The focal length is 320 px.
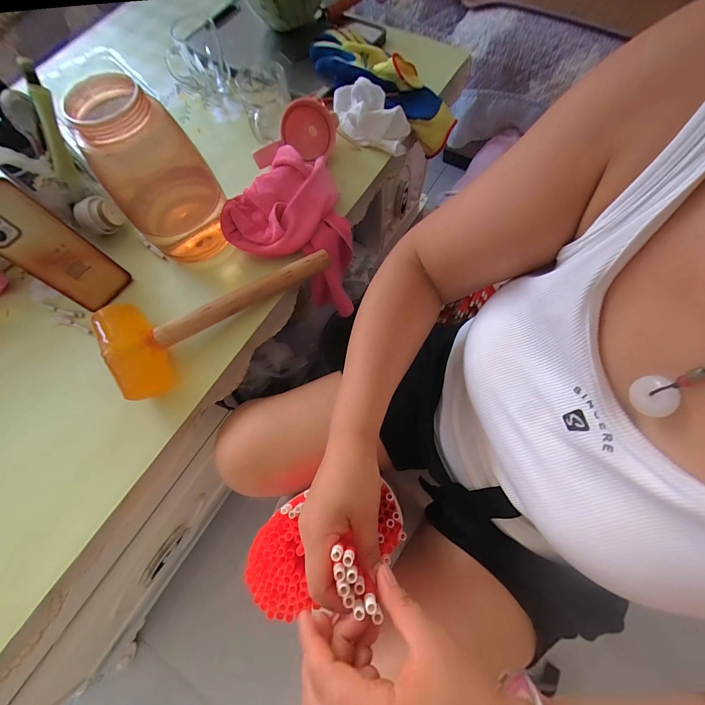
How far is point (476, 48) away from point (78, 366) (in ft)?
3.919

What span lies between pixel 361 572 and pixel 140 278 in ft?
1.626

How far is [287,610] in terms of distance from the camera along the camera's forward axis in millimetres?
327

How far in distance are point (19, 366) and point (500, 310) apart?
24.69 inches

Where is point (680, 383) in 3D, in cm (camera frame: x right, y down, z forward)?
(18.7, 1.8, 18.4)

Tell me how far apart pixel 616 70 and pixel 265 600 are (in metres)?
0.507

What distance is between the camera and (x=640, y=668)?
34.0 centimetres

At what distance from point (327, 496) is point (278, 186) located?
1.313 ft

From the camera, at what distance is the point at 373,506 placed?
10.43 inches

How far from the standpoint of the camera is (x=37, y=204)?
393 millimetres

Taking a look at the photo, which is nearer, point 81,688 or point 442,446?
point 442,446

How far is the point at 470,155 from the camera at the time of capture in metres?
1.142

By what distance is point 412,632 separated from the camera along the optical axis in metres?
0.207

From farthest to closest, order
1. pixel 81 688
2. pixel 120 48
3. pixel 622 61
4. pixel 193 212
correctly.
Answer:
pixel 120 48 → pixel 81 688 → pixel 193 212 → pixel 622 61

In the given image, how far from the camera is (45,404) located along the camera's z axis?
444 millimetres

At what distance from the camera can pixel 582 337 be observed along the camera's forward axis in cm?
22.6

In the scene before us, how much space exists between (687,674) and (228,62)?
3.649 feet

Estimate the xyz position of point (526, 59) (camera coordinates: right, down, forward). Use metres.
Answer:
(0.451, -0.760, 0.836)

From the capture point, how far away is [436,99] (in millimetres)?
632

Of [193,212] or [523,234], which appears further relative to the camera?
[193,212]

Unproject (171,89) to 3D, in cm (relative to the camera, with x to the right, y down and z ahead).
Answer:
(-35.3, -51.2, 62.9)

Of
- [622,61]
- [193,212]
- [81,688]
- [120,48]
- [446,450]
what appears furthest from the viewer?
[120,48]

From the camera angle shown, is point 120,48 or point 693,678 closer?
point 693,678
